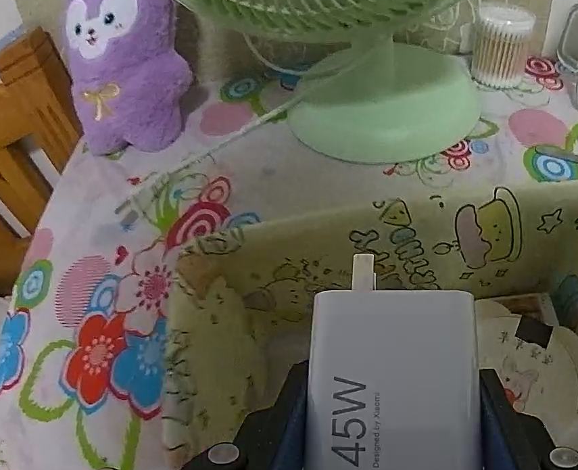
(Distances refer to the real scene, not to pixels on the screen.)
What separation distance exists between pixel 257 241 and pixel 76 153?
1.229 ft

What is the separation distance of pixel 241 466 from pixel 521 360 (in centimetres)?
14.4

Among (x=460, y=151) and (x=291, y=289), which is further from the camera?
(x=460, y=151)

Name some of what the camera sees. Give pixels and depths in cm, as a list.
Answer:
- yellow-green cartoon-print box [528,222]: 15.9 cm

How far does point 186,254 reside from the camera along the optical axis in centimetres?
16.6

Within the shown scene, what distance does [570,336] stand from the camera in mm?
163

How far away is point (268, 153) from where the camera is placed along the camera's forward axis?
350 millimetres

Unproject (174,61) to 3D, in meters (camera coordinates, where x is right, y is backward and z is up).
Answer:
(-0.113, -0.355, 0.159)

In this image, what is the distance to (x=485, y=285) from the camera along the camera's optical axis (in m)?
0.19

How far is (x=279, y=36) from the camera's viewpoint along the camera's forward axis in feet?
0.79

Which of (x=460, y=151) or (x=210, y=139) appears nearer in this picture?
(x=460, y=151)

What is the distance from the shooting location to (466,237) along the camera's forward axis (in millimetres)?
166

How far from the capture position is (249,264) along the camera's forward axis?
17.7 centimetres

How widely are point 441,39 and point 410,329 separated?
40.0 cm

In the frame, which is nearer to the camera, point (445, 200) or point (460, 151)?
point (445, 200)

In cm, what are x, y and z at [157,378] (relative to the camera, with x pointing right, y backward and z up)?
(-8.8, -24.7, -8.8)

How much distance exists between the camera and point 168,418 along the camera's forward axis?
12.6 centimetres

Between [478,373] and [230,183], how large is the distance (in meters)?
0.27
